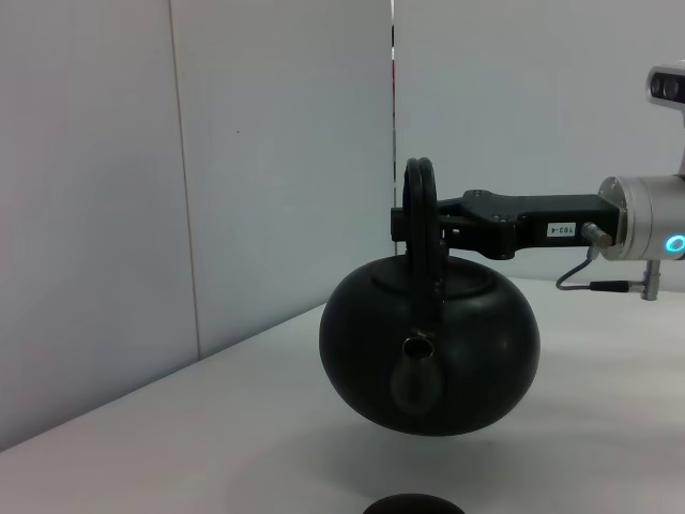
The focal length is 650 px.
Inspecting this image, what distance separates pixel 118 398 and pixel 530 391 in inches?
13.28

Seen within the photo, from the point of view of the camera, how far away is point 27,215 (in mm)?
478

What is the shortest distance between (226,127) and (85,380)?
0.885ft

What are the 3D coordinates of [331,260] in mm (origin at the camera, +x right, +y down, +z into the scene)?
(-5, 2, 823)

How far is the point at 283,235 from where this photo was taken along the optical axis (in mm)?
734

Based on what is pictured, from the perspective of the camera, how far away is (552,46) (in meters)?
0.801

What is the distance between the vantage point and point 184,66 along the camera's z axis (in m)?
0.588

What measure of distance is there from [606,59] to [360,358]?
590mm

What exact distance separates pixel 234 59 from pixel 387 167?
336 mm

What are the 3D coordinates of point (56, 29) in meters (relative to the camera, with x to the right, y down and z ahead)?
(-0.204, -0.169, 0.483)

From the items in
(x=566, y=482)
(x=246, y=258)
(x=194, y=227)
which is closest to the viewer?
(x=566, y=482)

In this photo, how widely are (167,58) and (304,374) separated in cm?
30.2

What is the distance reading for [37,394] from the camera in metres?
0.500

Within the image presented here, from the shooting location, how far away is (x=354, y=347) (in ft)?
1.200

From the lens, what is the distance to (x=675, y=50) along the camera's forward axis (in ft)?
2.426

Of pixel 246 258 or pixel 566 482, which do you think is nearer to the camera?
pixel 566 482

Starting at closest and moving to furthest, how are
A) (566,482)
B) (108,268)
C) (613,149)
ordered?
(566,482)
(108,268)
(613,149)

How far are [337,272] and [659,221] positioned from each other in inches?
19.34

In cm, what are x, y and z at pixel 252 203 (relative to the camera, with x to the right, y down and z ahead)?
(-8.7, -5.8, 68.4)

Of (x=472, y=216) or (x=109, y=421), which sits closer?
(x=472, y=216)

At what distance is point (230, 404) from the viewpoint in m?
0.524

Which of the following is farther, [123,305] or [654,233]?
[123,305]

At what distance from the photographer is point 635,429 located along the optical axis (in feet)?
1.479
